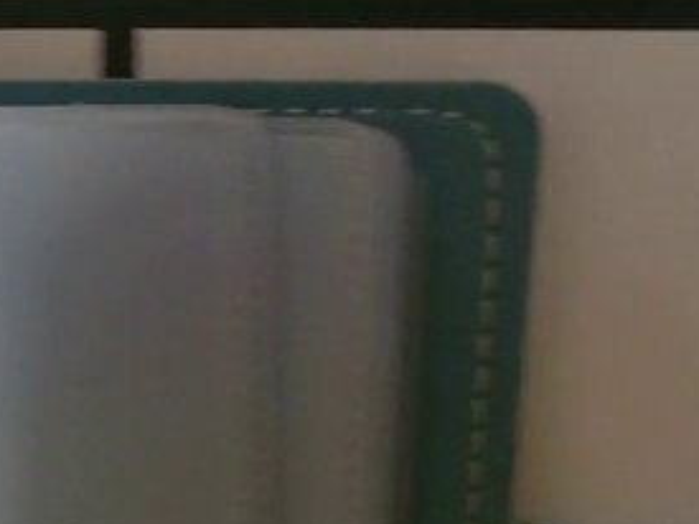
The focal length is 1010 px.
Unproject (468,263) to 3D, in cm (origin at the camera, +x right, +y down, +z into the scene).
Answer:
(1.0, 0.0, 9.3)

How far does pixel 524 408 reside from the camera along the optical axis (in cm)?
9.8

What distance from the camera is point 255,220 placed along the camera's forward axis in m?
0.09

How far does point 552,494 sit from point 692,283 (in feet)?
0.08

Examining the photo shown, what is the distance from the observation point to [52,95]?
9.9 cm

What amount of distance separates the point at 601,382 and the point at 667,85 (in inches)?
1.07

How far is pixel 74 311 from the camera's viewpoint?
94 millimetres

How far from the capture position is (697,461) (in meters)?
0.10

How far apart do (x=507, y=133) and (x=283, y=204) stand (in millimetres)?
20

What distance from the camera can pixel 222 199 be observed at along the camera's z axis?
9.1 centimetres

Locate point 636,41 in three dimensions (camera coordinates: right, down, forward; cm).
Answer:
(2.4, -1.9, 9.2)

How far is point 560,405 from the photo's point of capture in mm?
98

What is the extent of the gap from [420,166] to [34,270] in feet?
0.12

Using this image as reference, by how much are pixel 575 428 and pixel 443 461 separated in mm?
13

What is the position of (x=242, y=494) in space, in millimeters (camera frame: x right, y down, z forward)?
(-10, 22, 96)

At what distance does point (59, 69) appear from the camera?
0.10m

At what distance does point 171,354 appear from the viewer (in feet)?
0.31
